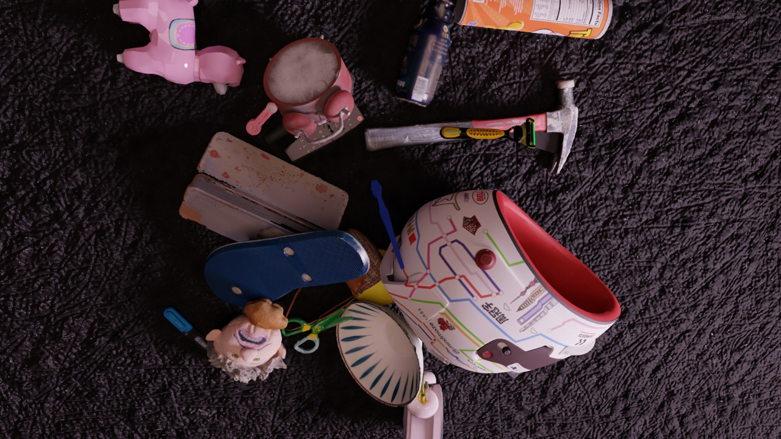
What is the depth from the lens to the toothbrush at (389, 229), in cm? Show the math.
Edge pixels: (375, 179), (401, 269)
True size across the line of sight ≈ 13.2 cm
Apparent size = √((401 − 375)² + (269 − 179)²) = 94 px
Focal length ≈ 560 px
Depth = focal length × true size ÷ apparent size = 560 × 13.2 ÷ 94 = 78.6 cm
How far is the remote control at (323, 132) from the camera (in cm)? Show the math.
Edge pixels: (287, 155), (362, 114)
True size across the line of sight ≈ 12.6 cm
Apparent size = √((362 − 287)² + (155 − 114)²) = 85 px
Depth = focal length × true size ÷ apparent size = 560 × 12.6 ÷ 85 = 83.0 cm
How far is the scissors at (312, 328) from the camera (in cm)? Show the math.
Edge pixels: (295, 350), (343, 308)
True size across the line of sight ≈ 10.2 cm
Apparent size = √((343 − 295)² + (350 − 308)²) = 64 px
Depth = focal length × true size ÷ apparent size = 560 × 10.2 ÷ 64 = 89.2 cm
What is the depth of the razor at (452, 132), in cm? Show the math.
Edge pixels: (440, 135), (535, 132)
True size across the line of sight ≈ 13.8 cm
Apparent size = √((535 − 440)² + (135 − 132)²) = 95 px
Depth = focal length × true size ÷ apparent size = 560 × 13.8 ÷ 95 = 81.3 cm
